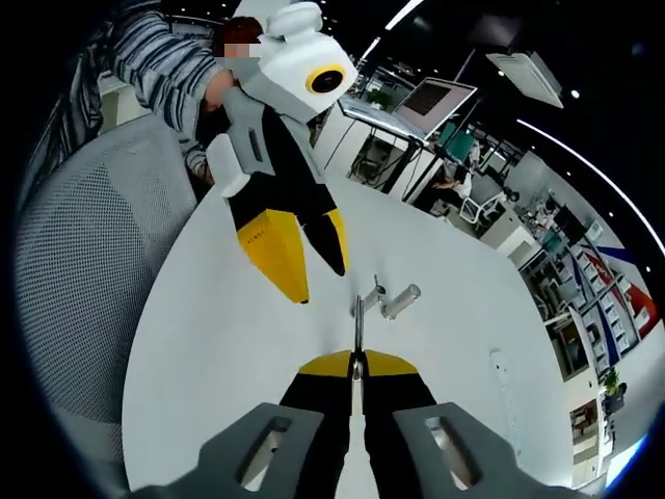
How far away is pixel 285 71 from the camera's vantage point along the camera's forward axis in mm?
91

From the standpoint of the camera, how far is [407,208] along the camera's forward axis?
0.593 meters

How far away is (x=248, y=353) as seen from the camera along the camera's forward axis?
0.189 m

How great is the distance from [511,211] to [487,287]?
3118 mm

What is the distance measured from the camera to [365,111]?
0.526m

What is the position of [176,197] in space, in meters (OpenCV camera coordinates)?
(-0.242, -0.081, 0.235)

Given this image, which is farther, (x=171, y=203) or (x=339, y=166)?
(x=339, y=166)

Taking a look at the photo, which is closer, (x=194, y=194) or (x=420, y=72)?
(x=194, y=194)

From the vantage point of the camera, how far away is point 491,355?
34.6cm

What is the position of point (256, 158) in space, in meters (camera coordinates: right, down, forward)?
(-0.047, -0.050, 0.100)

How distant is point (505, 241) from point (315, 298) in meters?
3.391

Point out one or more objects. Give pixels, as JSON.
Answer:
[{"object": "cotter pin", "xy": [357, 324]}]

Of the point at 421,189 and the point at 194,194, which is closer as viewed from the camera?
the point at 194,194

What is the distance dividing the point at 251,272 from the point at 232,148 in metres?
0.194

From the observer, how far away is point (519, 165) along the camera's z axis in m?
3.938

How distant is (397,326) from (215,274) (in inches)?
9.93

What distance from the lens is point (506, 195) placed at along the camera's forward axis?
11.066ft

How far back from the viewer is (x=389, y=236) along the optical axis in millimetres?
448
